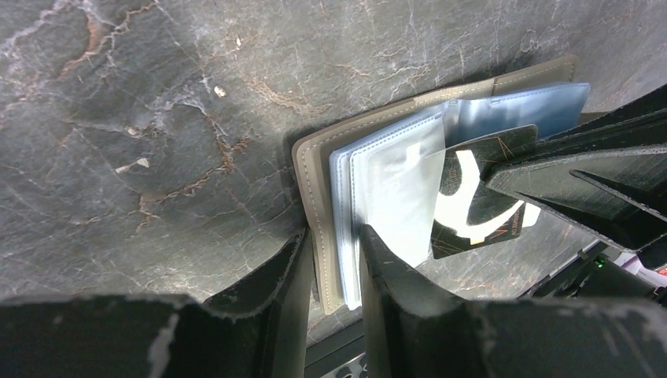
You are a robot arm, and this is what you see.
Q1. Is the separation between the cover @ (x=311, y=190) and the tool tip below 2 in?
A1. Yes

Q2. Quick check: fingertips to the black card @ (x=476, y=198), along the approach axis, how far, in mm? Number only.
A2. 28

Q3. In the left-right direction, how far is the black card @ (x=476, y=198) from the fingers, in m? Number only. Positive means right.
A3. 0.073

